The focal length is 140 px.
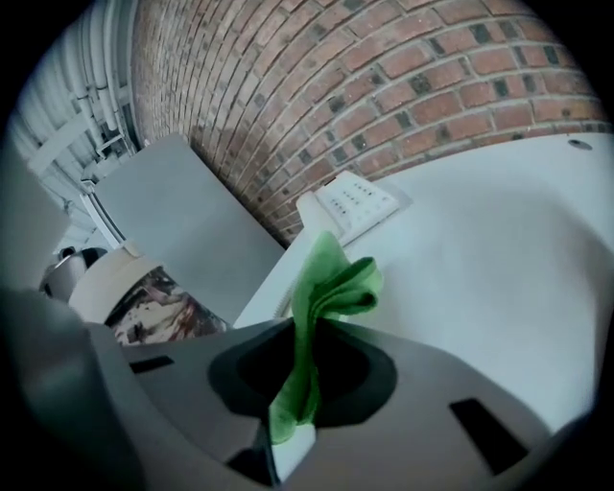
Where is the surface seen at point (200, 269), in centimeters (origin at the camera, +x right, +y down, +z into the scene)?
(-46.1, 10.5, 52.9)

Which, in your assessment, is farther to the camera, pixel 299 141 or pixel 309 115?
pixel 299 141

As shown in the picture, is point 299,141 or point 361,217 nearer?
point 361,217

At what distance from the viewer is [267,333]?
0.246 ft

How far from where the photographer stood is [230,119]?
0.406 m

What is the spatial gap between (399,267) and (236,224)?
0.693 m

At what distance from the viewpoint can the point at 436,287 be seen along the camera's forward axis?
0.355ft

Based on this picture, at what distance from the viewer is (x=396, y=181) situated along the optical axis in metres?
0.295

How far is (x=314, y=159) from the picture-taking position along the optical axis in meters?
0.419

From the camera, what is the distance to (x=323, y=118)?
12.18 inches

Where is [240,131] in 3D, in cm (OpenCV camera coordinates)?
(-26.3, -43.6, 43.8)

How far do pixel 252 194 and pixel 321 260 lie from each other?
2.346ft

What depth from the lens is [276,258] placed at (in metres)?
0.780

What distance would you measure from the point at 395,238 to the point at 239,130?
2.068 ft

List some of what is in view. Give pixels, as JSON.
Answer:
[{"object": "cup", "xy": [133, 293]}]

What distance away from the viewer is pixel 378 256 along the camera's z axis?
18.4 centimetres

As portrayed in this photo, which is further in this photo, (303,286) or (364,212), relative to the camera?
(364,212)

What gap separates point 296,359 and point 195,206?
71.4 centimetres
